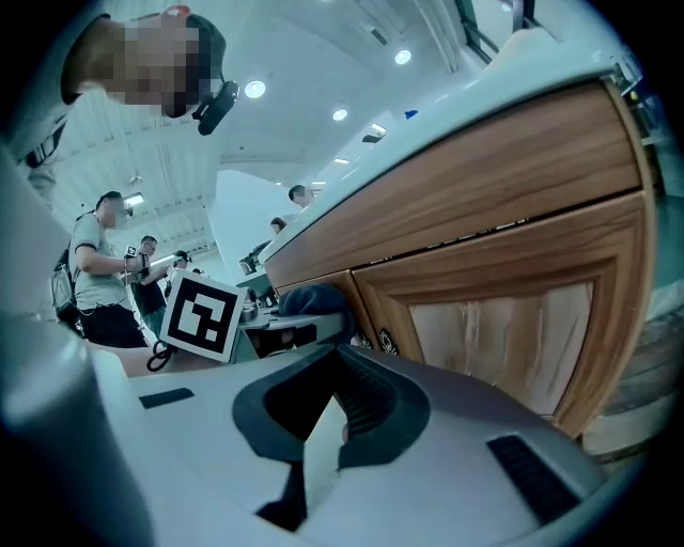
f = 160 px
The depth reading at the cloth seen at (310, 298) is 19 centimetres.
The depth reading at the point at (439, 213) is 11 centimetres.
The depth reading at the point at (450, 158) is 9 centimetres.
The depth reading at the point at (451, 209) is 10 centimetres.
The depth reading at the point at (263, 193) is 358 centimetres.
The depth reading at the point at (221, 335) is 11 centimetres.
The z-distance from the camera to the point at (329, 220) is 19 centimetres.
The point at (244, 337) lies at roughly 13 centimetres from the camera.
